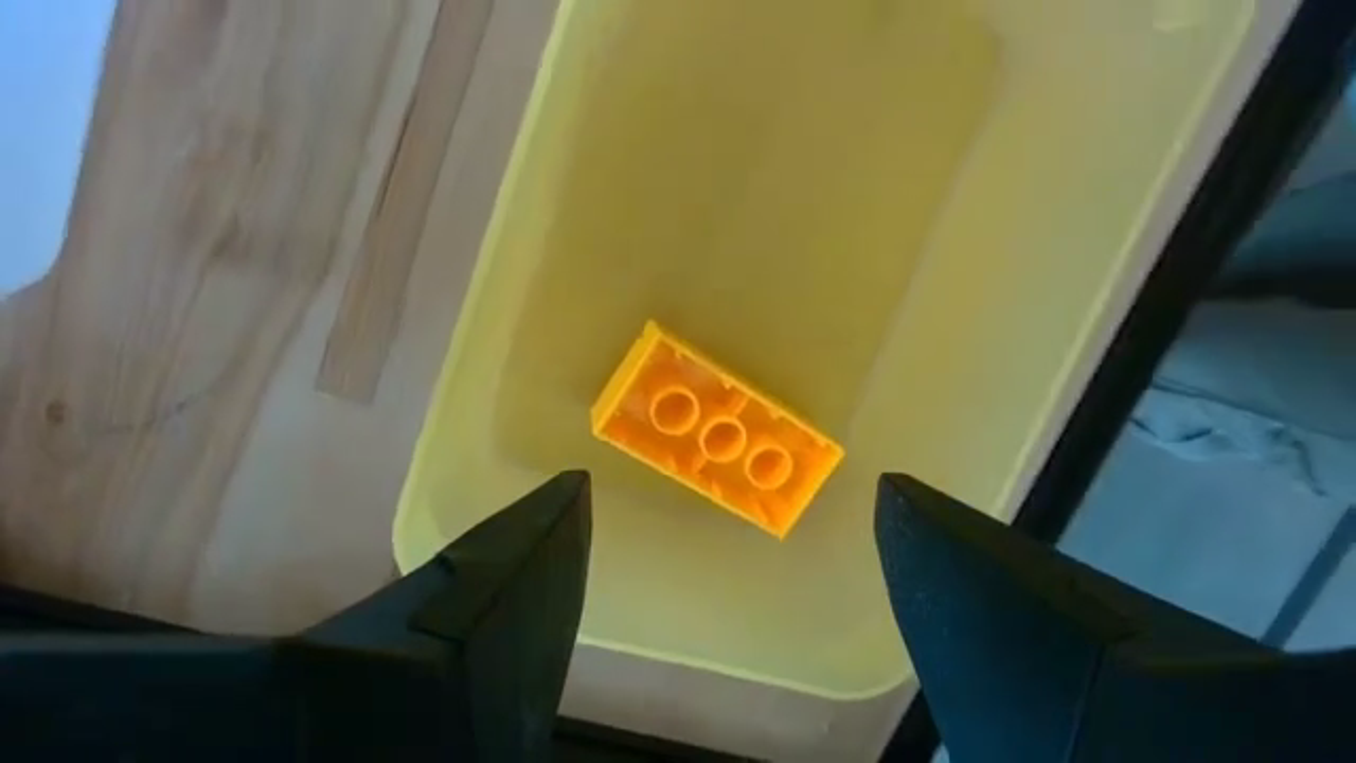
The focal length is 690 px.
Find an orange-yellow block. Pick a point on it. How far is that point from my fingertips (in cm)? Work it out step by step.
Where the fingertips would meet: at (746, 508), depth ~ 11.0 cm
Orange-yellow block: at (681, 414), depth ~ 18.8 cm
Forward = object depth - fingertip depth = 18.8 - 11.0 = 7.8 cm
Right of the fingertips ~ -1.1 cm
Down from the fingertips ~ -1.2 cm
Straight-line distance = sqrt(forward**2 + right**2 + down**2) = sqrt(7.8**2 + (-1.1)**2 + (-1.2)**2) = 8.0 cm
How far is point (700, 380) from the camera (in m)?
0.186
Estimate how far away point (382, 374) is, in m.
0.197
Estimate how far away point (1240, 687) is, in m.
0.046
